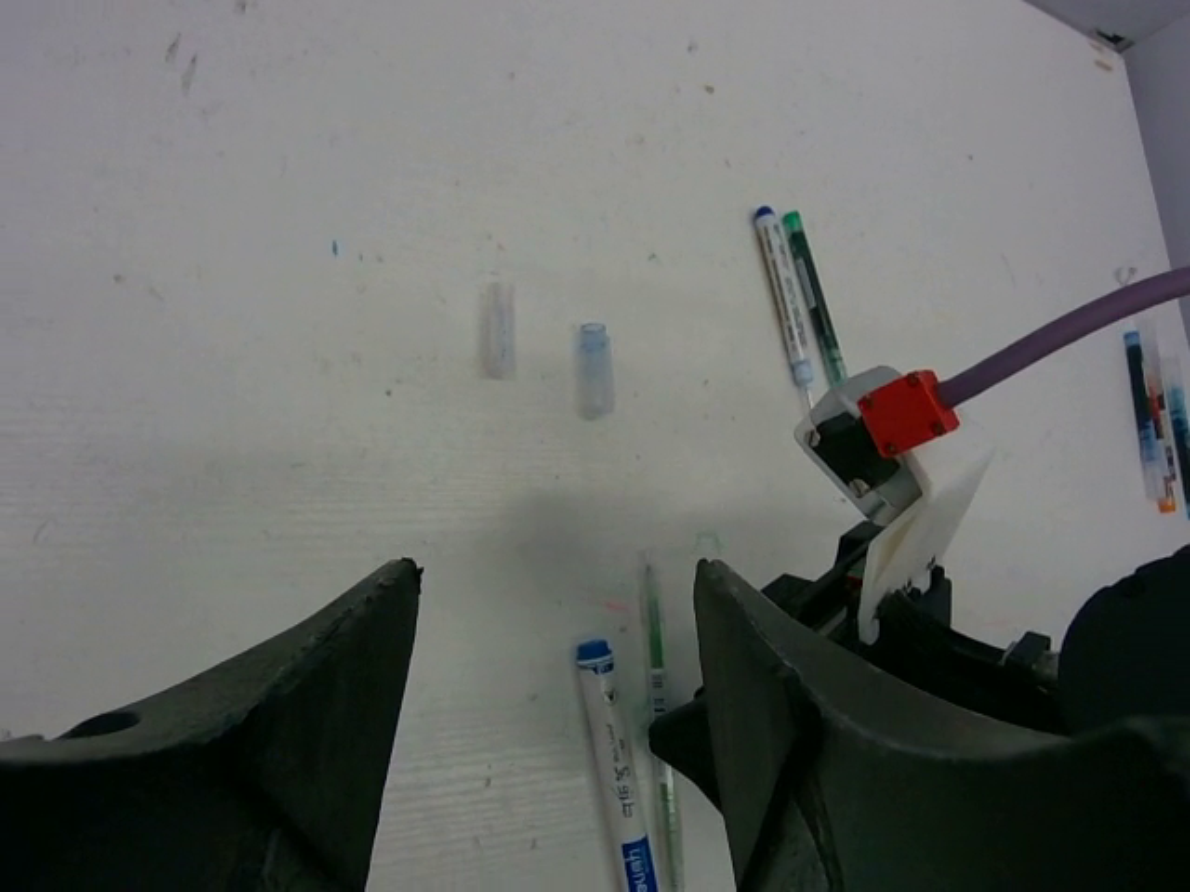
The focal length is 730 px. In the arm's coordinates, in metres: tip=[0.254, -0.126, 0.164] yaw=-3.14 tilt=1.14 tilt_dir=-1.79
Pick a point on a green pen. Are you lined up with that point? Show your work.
Green pen: pixel (800, 246)
Spot straight below the gripper: (401, 600)
Error right in the image ≈ 0.212 m
Error up in the image ≈ 0.208 m
Image right, in the arm's axes = (cos(yaw), sin(yaw)) = (cos(-3.14), sin(-3.14)) = (-1.000, -0.002)
Image up, in the arm's axes = (-sin(yaw), cos(yaw)) = (0.002, -1.000)
Move = error right · image right + error up · image up = 0.212 · (-1.000, -0.002) + 0.208 · (0.002, -1.000) = (-0.212, -0.208) m
New position = tip + move = (0.254, -0.126) + (-0.212, -0.208) = (0.042, -0.334) m
Length of the move = √((-0.212)² + (-0.208)²) = 0.297 m
Lined up (within 0.02 m)? 0.297 ≥ 0.02, so no
